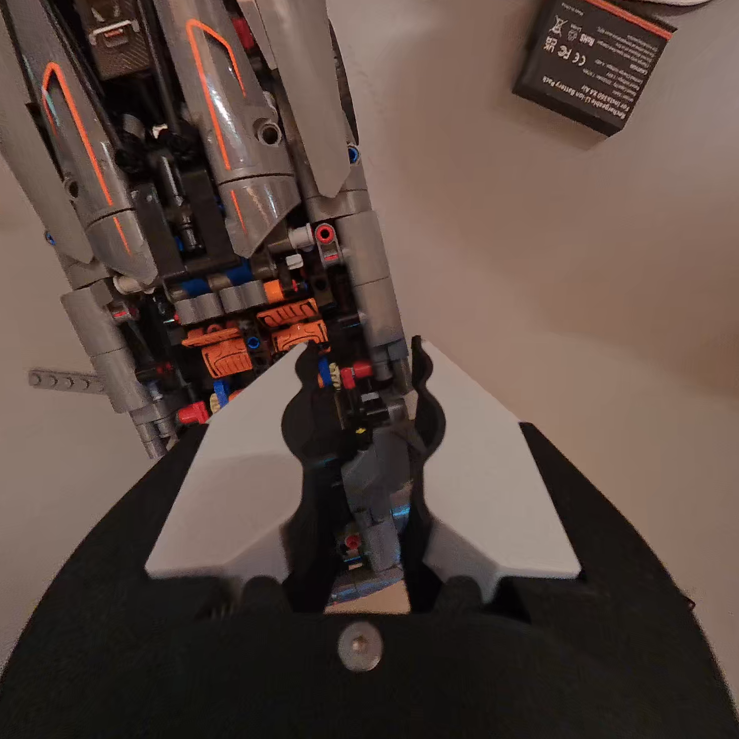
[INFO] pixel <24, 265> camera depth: 7 in
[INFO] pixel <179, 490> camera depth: 3 in
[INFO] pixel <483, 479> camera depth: 3 in
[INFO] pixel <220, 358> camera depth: 6 in
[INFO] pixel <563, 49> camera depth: 7 in
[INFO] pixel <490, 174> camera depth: 7 in
